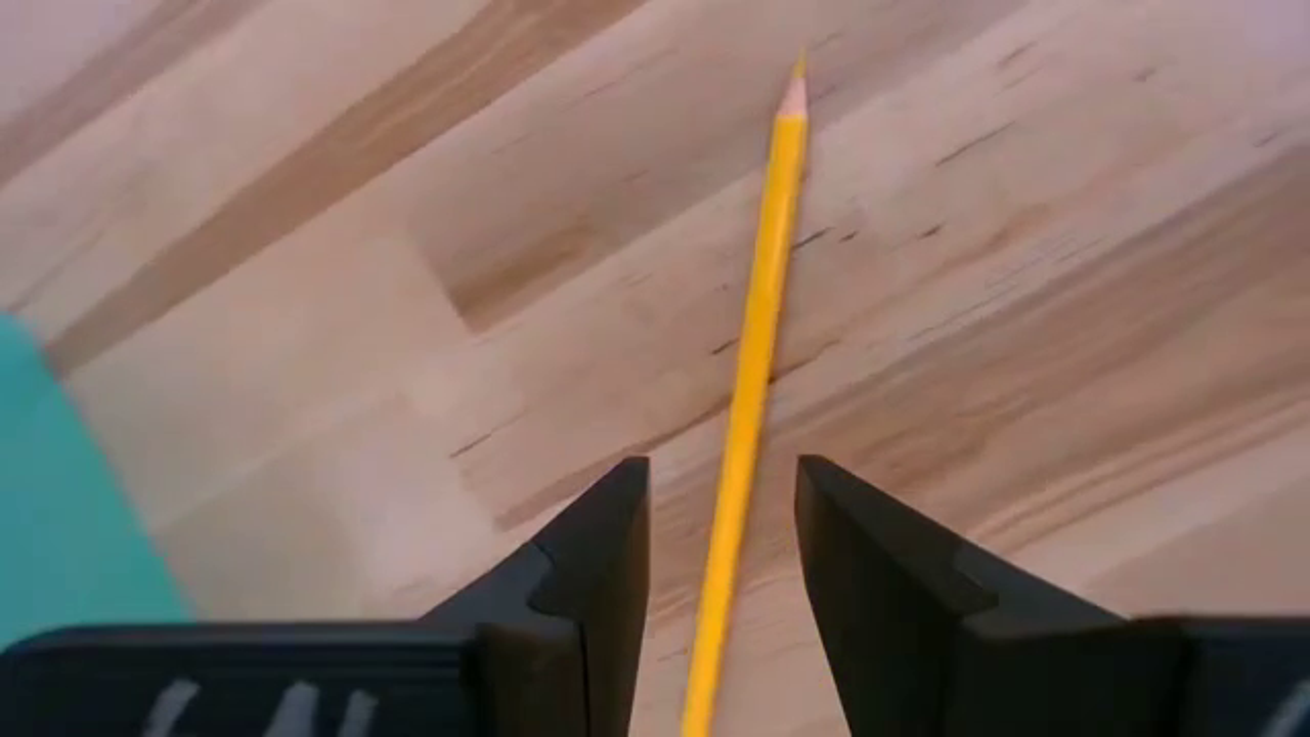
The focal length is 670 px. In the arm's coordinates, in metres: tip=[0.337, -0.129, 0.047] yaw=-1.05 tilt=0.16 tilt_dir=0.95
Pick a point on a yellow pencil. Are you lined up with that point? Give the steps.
Yellow pencil: at (756, 351)
Going straight down, the gripper lands at: (727, 399)
Gap right in the picture ≈ 0.007 m
Gap up in the picture ≈ 0.012 m
Picture right, in the arm's axes = (cos(yaw), sin(yaw)) = (cos(-1.05), sin(-1.05)) = (0.498, -0.867)
Picture up, in the arm's axes = (-sin(yaw), cos(yaw)) = (0.867, 0.498)
Move = gap right × picture right + gap up × picture up = 0.007 × (0.498, -0.867) + 0.012 × (0.867, 0.498) = (0.014, 0.000) m
Goal = tip + move = (0.337, -0.129) + (0.014, 0.000) = (0.351, -0.129) m
Distance to move = √(0.014² + 0.000²) = 0.014 m
Lined up (within 0.02 m)? 0.014 < 0.02, so yes
